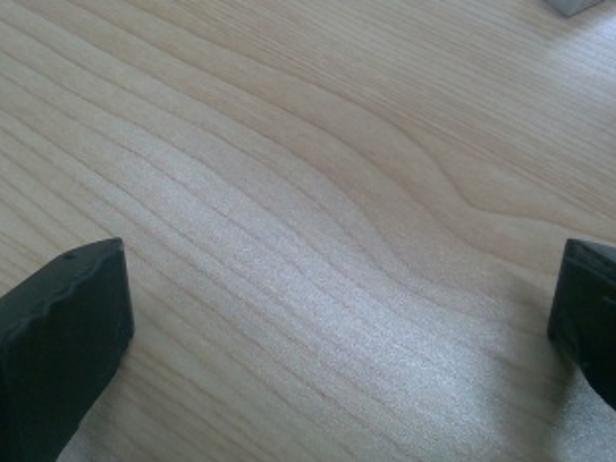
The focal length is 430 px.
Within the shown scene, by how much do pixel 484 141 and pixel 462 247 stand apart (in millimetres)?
34

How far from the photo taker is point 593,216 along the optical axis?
11.0cm

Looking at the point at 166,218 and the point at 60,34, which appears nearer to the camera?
the point at 166,218

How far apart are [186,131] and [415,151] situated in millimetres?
64

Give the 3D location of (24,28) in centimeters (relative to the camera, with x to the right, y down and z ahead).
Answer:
(-9.4, -6.8, 14.0)

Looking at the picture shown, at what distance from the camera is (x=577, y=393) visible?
0.091 metres

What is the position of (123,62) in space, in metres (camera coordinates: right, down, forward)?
(-0.058, -0.053, 0.133)

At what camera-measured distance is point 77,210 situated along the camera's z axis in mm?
110

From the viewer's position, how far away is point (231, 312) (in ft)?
0.323

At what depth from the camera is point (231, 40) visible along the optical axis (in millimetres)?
138

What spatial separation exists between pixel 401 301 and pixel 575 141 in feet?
0.231

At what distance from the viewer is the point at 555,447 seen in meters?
0.087

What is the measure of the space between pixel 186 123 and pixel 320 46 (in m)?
0.050

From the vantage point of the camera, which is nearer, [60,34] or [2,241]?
[2,241]

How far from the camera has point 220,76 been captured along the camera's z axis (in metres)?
0.131

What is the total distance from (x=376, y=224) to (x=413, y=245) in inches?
0.42

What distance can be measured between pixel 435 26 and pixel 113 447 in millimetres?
148

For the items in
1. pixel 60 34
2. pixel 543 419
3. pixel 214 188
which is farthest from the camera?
pixel 60 34

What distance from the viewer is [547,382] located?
9.2cm

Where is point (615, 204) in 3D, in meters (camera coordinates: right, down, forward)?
(0.080, -0.007, 0.112)

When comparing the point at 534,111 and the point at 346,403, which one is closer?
the point at 346,403

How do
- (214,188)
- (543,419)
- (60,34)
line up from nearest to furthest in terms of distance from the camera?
(543,419) → (214,188) → (60,34)

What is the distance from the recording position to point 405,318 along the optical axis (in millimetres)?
98
